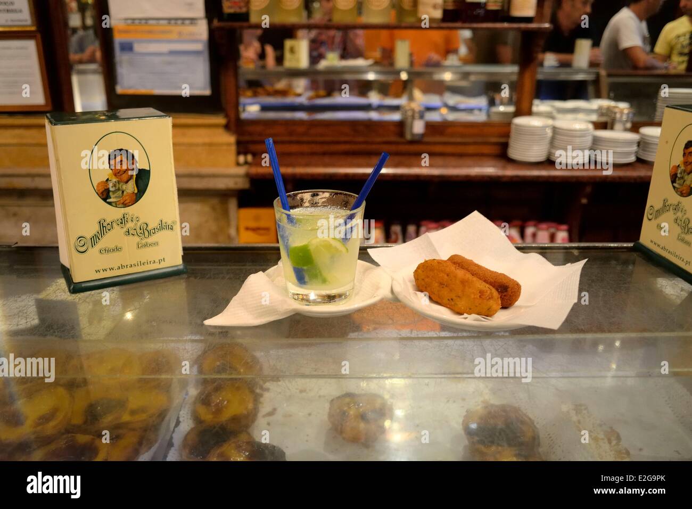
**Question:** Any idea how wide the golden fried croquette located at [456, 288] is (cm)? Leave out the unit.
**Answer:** 3.5

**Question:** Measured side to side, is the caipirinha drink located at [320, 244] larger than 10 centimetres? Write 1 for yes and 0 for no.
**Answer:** 0

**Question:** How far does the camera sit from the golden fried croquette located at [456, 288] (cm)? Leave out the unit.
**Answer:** 73.8

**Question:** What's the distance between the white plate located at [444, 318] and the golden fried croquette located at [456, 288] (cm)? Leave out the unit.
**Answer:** 3.1

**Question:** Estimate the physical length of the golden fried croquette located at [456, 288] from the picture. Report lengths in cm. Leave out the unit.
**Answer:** 8.0

